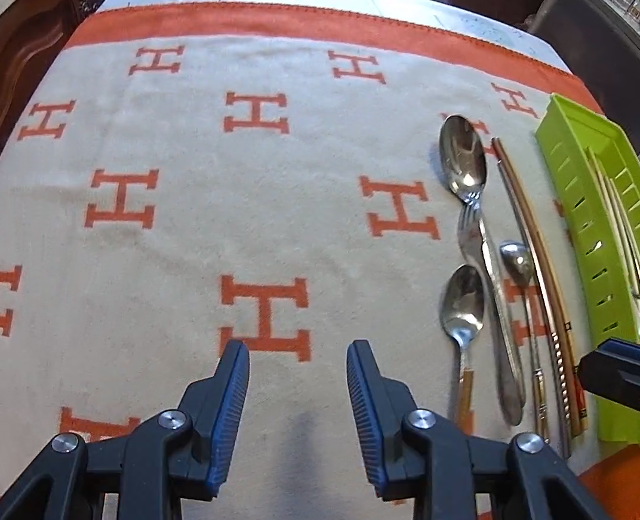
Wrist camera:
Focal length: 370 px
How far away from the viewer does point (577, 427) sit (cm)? 17.9 centimeters
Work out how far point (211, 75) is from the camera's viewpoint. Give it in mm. 259 millimeters
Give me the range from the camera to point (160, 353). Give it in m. 0.169 meters
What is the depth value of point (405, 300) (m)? 0.204 meters
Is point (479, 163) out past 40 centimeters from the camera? no
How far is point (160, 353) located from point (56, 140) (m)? 0.184 meters
